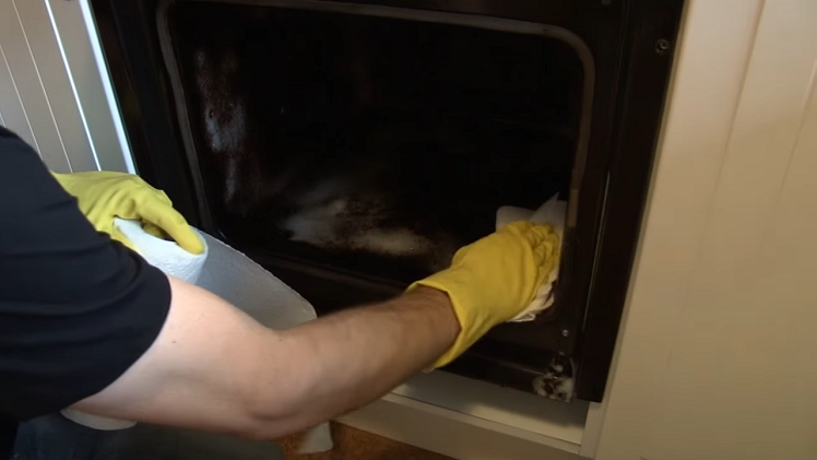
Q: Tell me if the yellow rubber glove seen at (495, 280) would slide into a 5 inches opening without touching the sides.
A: Yes.
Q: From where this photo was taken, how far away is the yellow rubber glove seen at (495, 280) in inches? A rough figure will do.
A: 47 inches.
